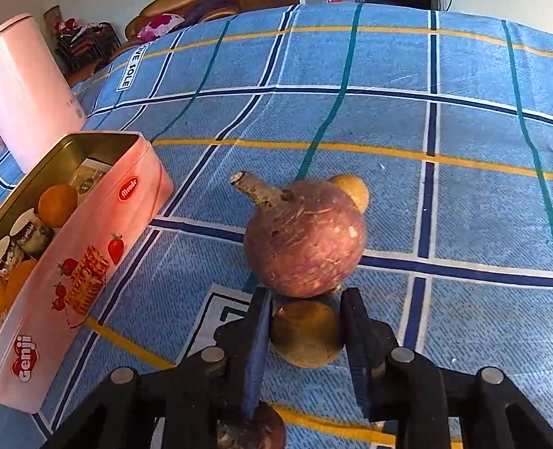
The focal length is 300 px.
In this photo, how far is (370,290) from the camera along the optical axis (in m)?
0.128

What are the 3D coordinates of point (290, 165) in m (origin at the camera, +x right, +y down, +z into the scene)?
(0.008, -0.038, 0.193)

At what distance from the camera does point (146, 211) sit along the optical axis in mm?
186

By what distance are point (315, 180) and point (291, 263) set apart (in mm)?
36

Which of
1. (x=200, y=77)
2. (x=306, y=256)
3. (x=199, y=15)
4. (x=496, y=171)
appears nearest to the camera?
(x=306, y=256)

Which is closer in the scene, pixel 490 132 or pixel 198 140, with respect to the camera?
pixel 490 132

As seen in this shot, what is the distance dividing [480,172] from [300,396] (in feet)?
0.520

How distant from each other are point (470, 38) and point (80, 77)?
12.548 feet

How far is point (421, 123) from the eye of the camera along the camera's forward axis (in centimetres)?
19.2

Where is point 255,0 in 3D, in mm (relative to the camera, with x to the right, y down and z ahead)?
(-368, -3046, 3320)

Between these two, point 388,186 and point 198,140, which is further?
point 198,140

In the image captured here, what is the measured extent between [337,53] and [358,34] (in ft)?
0.102

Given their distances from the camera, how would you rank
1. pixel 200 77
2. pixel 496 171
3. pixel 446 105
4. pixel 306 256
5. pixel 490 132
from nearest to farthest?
pixel 306 256 → pixel 496 171 → pixel 490 132 → pixel 446 105 → pixel 200 77

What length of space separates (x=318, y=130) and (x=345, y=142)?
0.026 metres

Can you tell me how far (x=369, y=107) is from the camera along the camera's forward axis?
217mm

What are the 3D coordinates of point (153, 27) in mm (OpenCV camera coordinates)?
(-1425, -2154, 2651)

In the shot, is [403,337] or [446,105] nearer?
[403,337]

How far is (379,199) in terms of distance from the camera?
159 mm

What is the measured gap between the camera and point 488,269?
11.6 cm

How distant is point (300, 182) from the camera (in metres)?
0.119

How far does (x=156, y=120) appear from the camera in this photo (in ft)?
0.953

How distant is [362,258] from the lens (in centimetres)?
13.9

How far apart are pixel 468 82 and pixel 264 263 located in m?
0.229
